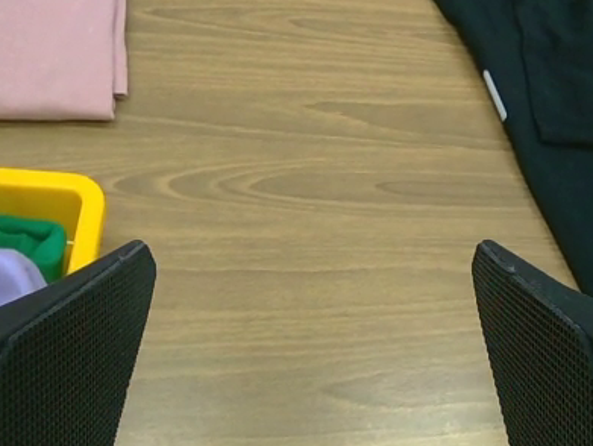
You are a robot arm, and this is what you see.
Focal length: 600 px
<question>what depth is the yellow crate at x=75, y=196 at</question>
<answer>33.8cm</answer>
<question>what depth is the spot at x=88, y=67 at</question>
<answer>42.8cm</answer>
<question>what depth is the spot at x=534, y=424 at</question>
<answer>10.6cm</answer>
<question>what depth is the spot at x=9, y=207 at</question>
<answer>34.5cm</answer>
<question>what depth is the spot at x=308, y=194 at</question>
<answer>43.4cm</answer>
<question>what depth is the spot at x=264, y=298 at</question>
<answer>39.3cm</answer>
